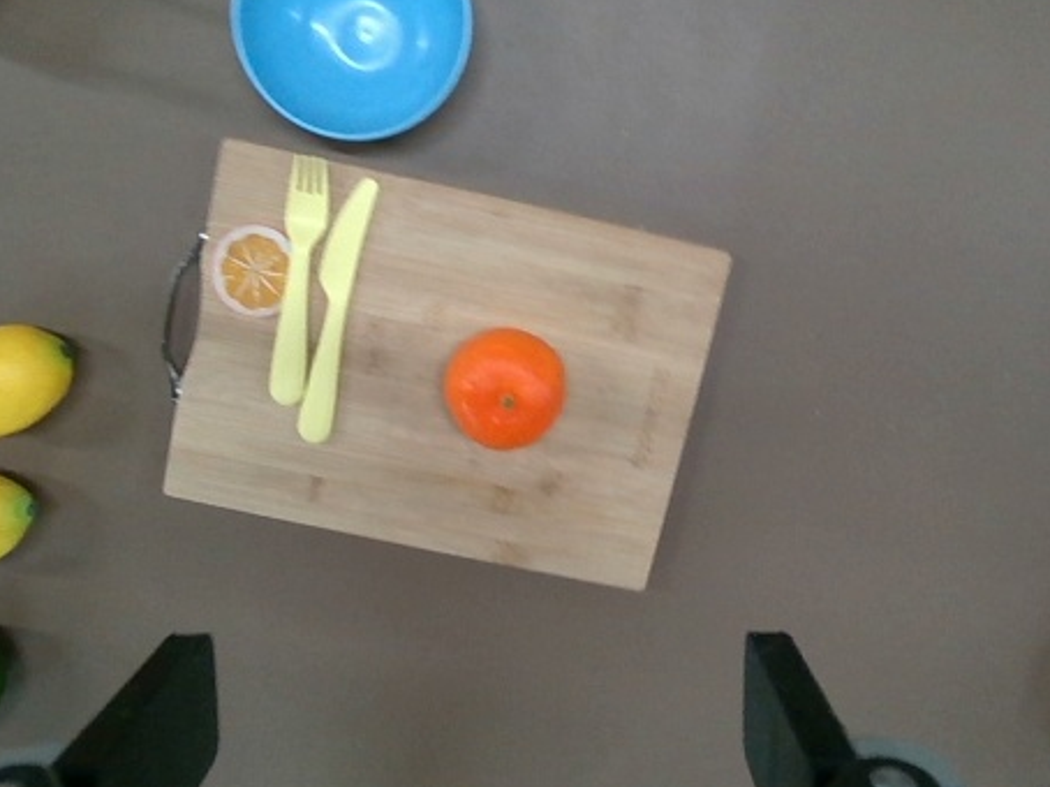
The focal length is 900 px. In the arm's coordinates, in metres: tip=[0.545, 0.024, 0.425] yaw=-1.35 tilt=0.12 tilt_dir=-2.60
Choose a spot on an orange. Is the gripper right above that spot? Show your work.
Orange: at (503, 378)
Spot straight below the gripper: (498, 281)
Error right in the image ≈ 0.002 m
Error up in the image ≈ -0.049 m
Image right, in the arm's axes = (cos(yaw), sin(yaw)) = (cos(-1.35), sin(-1.35)) = (0.219, -0.976)
Image up, in the arm's axes = (-sin(yaw), cos(yaw)) = (0.976, 0.219)
Move = error right * image right + error up * image up = 0.002 * (0.219, -0.976) + (-0.049) * (0.976, 0.219) = (-0.047, -0.013) m
Target = tip + move = (0.545, 0.024) + (-0.047, -0.013) = (0.498, 0.011) m
Distance to move = sqrt((-0.047)^2 + (-0.013)^2) = 0.049 m
Lined up (within 0.02 m)? 0.049 >= 0.02, so no
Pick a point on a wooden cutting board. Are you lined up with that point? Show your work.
Wooden cutting board: at (456, 262)
Spot straight below the gripper: (498, 281)
Error right in the image ≈ -0.026 m
Error up in the image ≈ 0.012 m
Image right, in the arm's axes = (cos(yaw), sin(yaw)) = (cos(-1.35), sin(-1.35)) = (0.219, -0.976)
Image up, in the arm's axes = (-sin(yaw), cos(yaw)) = (0.976, 0.219)
Move = error right * image right + error up * image up = -0.026 * (0.219, -0.976) + 0.012 * (0.976, 0.219) = (0.006, 0.028) m
Target = tip + move = (0.545, 0.024) + (0.006, 0.028) = (0.551, 0.052) m
Distance to move = sqrt(0.006^2 + 0.028^2) = 0.029 m
Lined up (within 0.02 m)? 0.029 >= 0.02, so no
